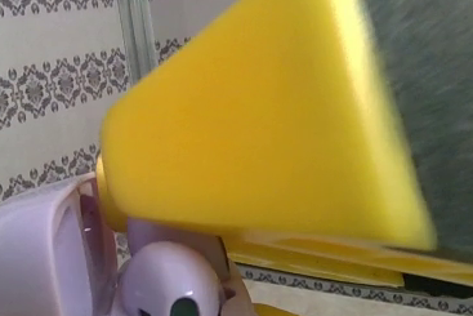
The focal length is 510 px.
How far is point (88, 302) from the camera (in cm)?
6.7
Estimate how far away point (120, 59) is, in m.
0.83
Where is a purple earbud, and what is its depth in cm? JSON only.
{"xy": [170, 286], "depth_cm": 6.0}
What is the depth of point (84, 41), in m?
0.76
